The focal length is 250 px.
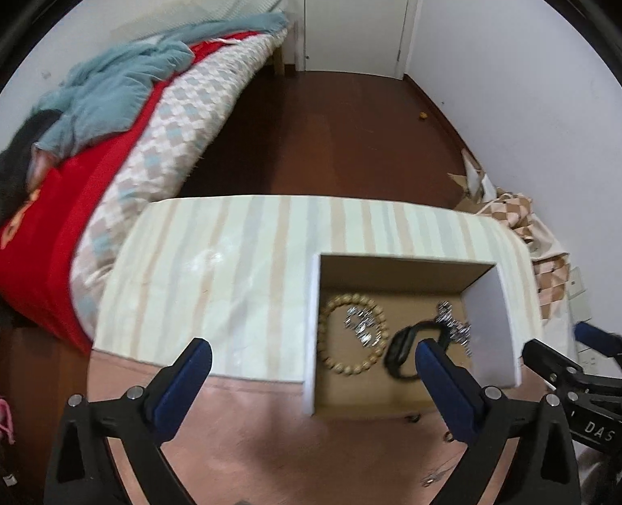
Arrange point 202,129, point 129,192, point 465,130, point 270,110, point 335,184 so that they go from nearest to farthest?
1. point 129,192
2. point 202,129
3. point 335,184
4. point 465,130
5. point 270,110

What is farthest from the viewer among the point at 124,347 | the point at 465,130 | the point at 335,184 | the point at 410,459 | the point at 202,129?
the point at 465,130

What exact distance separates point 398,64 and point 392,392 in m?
2.391

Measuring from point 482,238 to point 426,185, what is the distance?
808 millimetres

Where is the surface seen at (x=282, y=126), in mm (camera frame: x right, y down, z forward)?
(-154, -678, 1201)

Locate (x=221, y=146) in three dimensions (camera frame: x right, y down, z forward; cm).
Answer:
(-44.9, -53.6, 110.8)

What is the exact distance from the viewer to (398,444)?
0.558 feet

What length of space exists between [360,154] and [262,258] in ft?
3.181

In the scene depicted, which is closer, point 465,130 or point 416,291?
point 416,291

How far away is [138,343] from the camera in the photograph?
214 millimetres

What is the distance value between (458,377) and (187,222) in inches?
12.83

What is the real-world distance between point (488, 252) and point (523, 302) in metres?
0.089

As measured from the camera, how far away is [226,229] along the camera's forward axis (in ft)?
0.952

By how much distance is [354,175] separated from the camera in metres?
0.998

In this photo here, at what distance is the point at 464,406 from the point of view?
59mm

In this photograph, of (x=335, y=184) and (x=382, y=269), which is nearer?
(x=382, y=269)

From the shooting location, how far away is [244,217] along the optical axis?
300 millimetres

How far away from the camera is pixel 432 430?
0.571ft

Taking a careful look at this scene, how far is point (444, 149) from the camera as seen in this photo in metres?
1.161

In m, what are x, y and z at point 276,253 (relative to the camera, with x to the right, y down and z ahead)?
(-0.038, 0.001, 0.274)

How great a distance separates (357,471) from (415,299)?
0.614ft

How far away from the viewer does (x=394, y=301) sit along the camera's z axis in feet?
0.799

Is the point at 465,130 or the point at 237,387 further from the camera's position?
the point at 465,130
